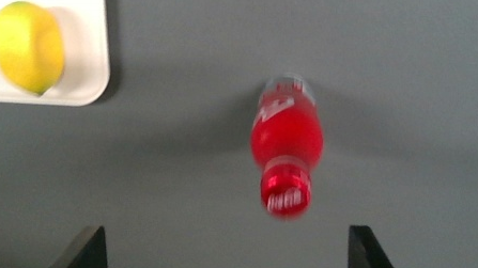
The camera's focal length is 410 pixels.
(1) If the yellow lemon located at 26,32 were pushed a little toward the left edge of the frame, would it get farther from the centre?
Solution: yes
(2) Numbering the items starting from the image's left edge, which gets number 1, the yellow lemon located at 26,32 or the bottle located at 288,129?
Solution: the yellow lemon
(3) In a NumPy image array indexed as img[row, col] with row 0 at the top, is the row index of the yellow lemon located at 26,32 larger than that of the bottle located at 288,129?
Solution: no
